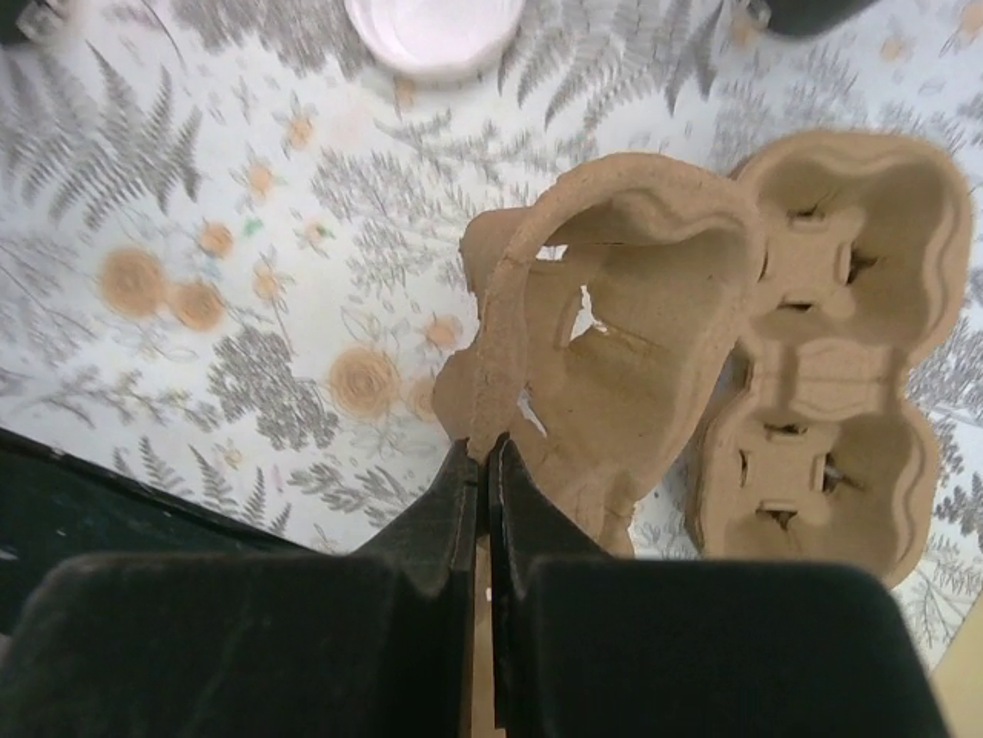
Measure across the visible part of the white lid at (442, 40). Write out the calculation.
Real size ≈ 7.5 cm
Opposite edges: (363, 40), (510, 40)
Apparent size = 510 - 363 = 147 px
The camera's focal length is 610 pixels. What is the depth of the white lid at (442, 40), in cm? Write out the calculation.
Depth = focal length × real size / apparent size = 610 × 7.5 / 147 = 31.1 cm
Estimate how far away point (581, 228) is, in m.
0.147
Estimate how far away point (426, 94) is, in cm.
32.3
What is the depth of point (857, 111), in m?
0.314
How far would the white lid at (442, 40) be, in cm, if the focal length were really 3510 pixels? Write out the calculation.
Depth = focal length × real size / apparent size = 3510 × 7.5 / 147 = 179.1 cm
